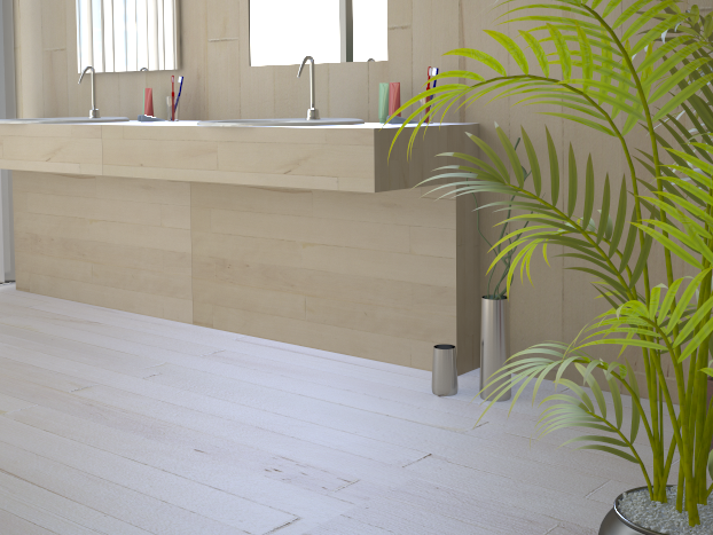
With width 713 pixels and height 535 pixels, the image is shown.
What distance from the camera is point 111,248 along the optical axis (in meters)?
4.19

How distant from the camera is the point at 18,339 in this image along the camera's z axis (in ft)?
12.2

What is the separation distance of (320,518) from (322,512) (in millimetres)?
29

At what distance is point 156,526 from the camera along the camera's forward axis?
6.92ft

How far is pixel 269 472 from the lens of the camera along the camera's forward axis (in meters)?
2.39

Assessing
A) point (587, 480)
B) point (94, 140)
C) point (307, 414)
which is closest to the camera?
point (587, 480)

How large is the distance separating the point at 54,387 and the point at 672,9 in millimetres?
2083

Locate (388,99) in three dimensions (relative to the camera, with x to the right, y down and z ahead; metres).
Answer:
(0.10, -0.55, 3.26)

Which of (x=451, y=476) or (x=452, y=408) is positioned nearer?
(x=451, y=476)

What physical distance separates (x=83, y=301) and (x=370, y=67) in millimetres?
1757

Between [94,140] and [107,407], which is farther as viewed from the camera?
[94,140]

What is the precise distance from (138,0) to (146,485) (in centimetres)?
238

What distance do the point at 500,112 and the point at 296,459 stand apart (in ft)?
4.13

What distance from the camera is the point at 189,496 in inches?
88.9

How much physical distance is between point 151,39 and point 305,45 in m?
0.81

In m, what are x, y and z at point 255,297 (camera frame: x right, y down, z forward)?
(-0.37, 0.10, 3.69)

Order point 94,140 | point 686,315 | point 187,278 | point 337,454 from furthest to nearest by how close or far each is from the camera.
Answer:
point 187,278, point 94,140, point 337,454, point 686,315

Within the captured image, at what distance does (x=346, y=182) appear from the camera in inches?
111

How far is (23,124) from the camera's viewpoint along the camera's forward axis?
3793mm

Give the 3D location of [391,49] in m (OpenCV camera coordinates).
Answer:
(0.12, -0.72, 3.32)

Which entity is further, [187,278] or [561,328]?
[187,278]

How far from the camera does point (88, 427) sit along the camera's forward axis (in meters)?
2.73

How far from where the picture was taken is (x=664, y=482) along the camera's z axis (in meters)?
1.65
